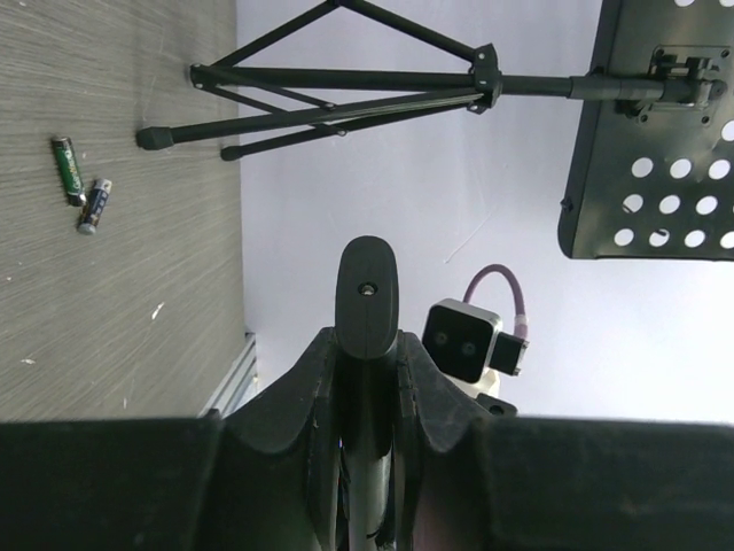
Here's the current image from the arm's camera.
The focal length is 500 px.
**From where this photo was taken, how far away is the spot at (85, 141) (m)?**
Depth: 0.332m.

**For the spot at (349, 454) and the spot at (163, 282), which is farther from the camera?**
That's the spot at (163, 282).

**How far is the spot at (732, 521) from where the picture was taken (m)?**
0.030m or so.

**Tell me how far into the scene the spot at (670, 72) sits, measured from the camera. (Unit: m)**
Roughly 0.500m from the viewpoint.

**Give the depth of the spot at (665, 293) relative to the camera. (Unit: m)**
About 0.774m.

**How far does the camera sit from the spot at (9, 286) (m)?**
Close to 0.269m.

